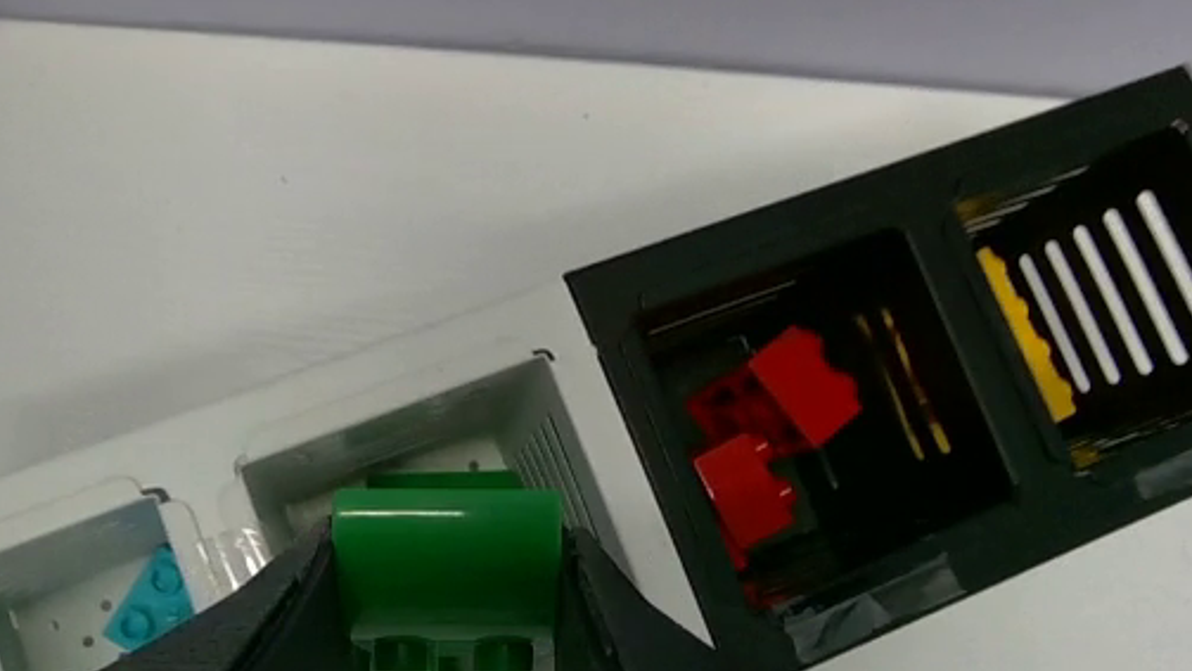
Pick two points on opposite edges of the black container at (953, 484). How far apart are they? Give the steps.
Real size ≈ 10.4 cm
Edges: (881, 171), (1040, 559)
Size in the image = sqrt((1040 - 881)^2 + (559 - 171)^2) = 419 px
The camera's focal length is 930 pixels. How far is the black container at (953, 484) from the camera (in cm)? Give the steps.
Distance from the camera = focal length * real size / size in the image = 930 * 10.4 / 419 = 23.1 cm
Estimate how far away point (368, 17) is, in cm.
35.6
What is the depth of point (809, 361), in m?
0.267
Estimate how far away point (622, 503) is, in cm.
21.3
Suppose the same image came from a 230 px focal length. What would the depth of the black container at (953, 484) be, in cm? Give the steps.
Distance from the camera = focal length * real size / size in the image = 230 * 10.4 / 419 = 5.7 cm
